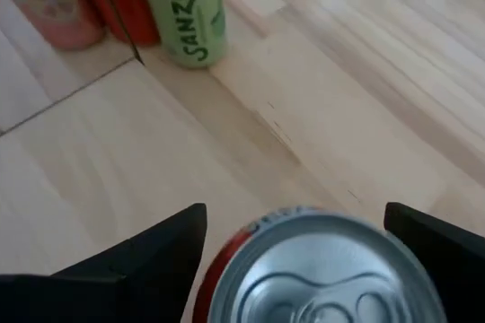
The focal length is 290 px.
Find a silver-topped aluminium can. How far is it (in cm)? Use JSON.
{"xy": [308, 268], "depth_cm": 6.9}
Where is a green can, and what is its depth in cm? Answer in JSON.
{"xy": [190, 21], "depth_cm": 24.2}
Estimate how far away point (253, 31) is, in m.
0.327
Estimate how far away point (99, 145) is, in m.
0.210
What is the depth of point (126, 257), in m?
0.065
